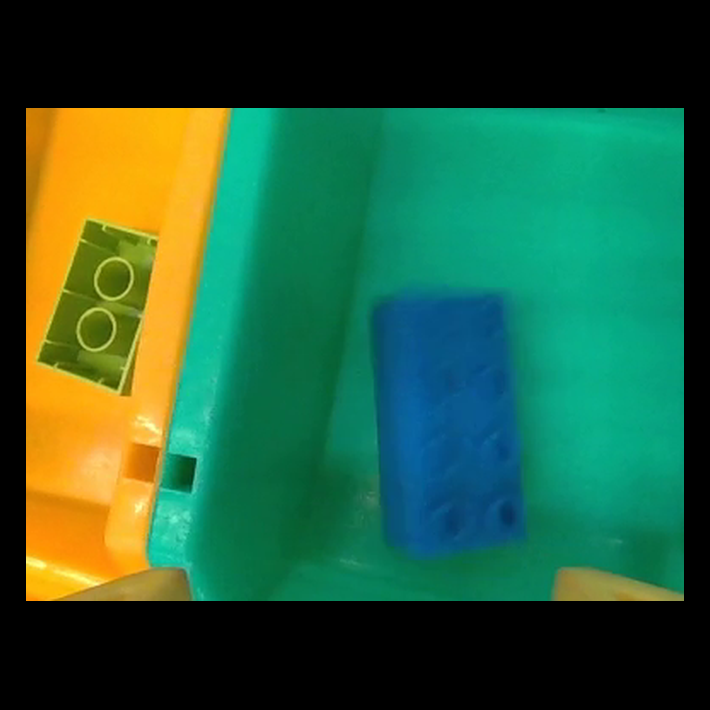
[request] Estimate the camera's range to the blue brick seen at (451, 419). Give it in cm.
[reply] Approximately 16.6 cm.
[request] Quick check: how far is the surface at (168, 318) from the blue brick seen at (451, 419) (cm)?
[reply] Approximately 7.3 cm.
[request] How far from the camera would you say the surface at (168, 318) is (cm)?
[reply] Approximately 13.4 cm.
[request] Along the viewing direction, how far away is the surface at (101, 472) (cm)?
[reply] Approximately 21.8 cm.
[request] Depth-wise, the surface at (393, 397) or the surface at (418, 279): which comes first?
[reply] The surface at (393, 397).
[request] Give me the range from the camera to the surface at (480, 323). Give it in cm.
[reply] Approximately 17.4 cm.
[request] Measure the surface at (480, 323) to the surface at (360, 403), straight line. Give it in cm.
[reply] Approximately 4.6 cm.
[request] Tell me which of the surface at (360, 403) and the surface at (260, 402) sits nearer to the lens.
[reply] The surface at (260, 402).
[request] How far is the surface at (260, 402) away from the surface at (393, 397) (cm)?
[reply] Approximately 4.0 cm.
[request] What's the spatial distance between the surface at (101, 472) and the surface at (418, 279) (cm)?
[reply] Approximately 11.9 cm.
